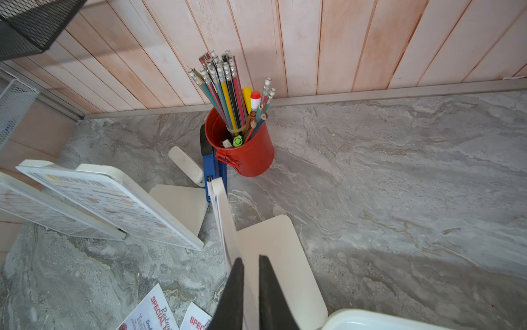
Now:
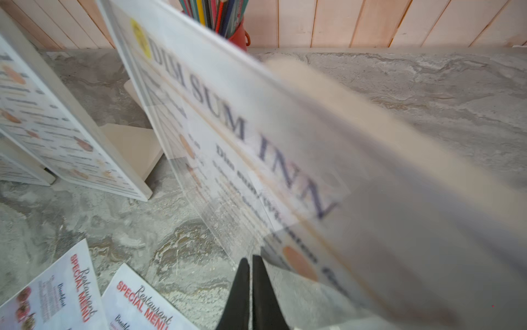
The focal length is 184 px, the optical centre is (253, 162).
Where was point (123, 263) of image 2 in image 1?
[191, 302]
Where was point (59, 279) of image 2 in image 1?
[145, 316]
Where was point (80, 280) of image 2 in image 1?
[161, 317]
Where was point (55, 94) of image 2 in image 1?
[150, 208]
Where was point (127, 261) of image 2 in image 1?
[193, 300]
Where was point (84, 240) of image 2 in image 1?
[158, 284]
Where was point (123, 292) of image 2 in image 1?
[195, 325]
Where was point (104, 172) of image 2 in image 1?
[170, 237]
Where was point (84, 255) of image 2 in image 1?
[160, 297]
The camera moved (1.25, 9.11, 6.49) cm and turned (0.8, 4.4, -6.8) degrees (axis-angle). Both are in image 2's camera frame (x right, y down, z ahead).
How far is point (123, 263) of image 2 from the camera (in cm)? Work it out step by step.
Match in image 1: (191, 302)
Lens distortion: small, but non-square pixels can throw off triangulation
Estimated depth ≈ 24.0 cm
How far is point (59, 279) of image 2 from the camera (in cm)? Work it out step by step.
Match in image 1: (145, 316)
Lens distortion: small, but non-square pixels can throw off triangulation
Estimated depth ≈ 24.6 cm
